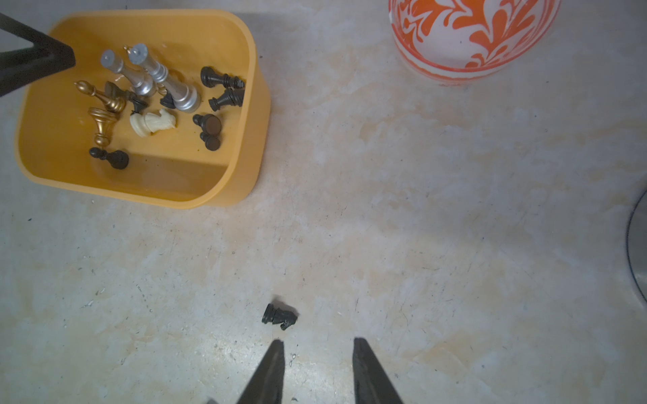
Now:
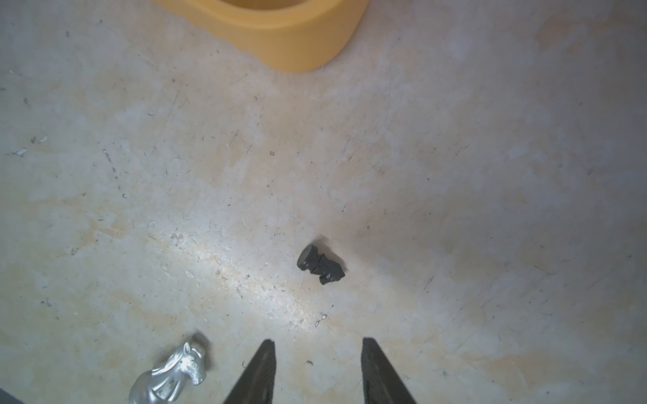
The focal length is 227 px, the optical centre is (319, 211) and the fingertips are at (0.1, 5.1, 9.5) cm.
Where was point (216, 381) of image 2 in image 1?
out of view
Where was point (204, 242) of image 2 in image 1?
[203, 326]
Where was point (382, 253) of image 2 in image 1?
[318, 293]
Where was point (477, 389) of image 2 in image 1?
[427, 381]
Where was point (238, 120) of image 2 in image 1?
[210, 240]
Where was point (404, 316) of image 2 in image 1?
[349, 336]
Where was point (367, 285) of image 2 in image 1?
[316, 321]
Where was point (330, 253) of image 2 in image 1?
[284, 306]
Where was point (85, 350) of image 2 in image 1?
out of view
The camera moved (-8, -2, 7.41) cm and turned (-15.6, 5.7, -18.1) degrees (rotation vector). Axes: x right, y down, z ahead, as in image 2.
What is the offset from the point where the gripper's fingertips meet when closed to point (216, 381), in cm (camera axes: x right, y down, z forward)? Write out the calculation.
In image 1: out of view, so can't triangulate
Depth by eye ~ 17.8 cm
Right of the camera ~ -8.2 cm
Down from the camera ~ 12.4 cm
From the fingertips = (right, down, depth) - fingertips = (-8.2, 12.4, 17.8) - (0.1, 5.1, 9.5) = (-8.3, 7.3, 8.3) cm
Would closing now pinch that exact spot? no
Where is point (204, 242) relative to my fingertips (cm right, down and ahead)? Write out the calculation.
In image 1: (203, 326)
Lens distortion: small
Corrected for the turn = (203, 326) rotated by (15.6, -5.7, 18.1) degrees = (162, 219)
Parallax in x = 162 - 204 = -42 px
Pixels from centre = 162 - 319 = -157 px
Depth = (focal length * move right - pixels from centre * move ahead) / parallax = (227 * (-8) - (-157) * 7.41) / (-42) = (-1816 - (-1163.37)) / (-42) = -652.63 / (-42) = 15.5 cm
Right of the camera = (x - centre x) * depth / focal length = (204 - 319) * 15.5 / 227 = -7.9 cm
Down from the camera = (y - centre y) * depth / focal length = (242 - 211) * 15.5 / 227 = 2.1 cm
From the fingertips = (right, down, depth) - fingertips = (-7.9, 2.1, 15.5) - (0.1, 5.1, 9.5) = (-8.0, -3.0, 6.0) cm
Would closing now pinch that exact spot? no
